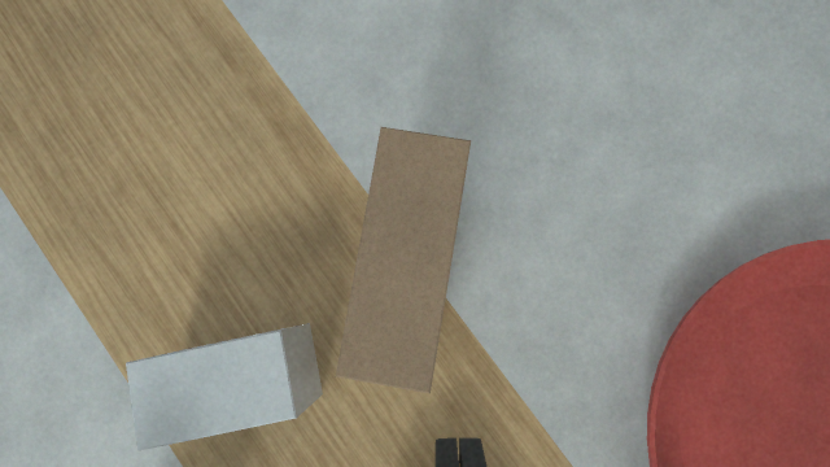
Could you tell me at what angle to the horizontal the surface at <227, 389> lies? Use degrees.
0
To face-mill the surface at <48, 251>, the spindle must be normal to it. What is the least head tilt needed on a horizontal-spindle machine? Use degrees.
89
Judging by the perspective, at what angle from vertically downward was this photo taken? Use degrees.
7
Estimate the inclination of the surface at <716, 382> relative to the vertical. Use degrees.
90
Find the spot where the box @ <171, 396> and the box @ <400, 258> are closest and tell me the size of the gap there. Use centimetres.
3.8
